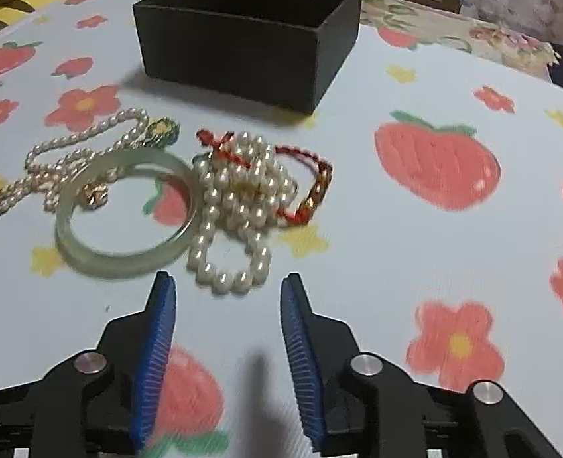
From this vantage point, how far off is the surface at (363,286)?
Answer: 0.168 m.
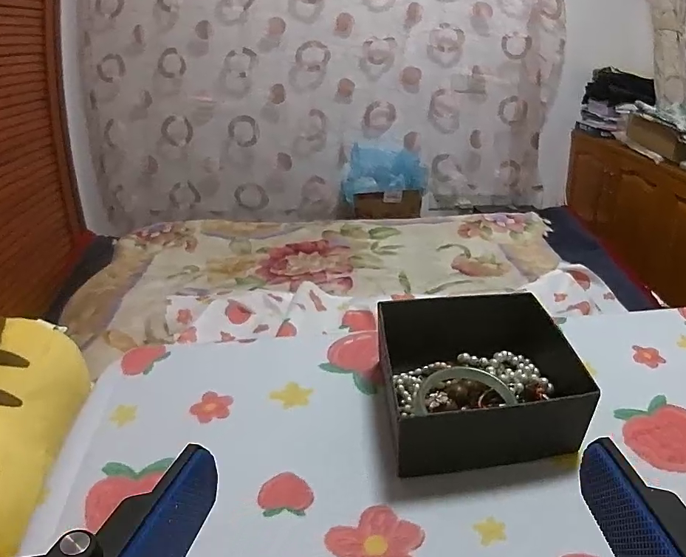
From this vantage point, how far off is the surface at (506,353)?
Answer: 0.341 m.
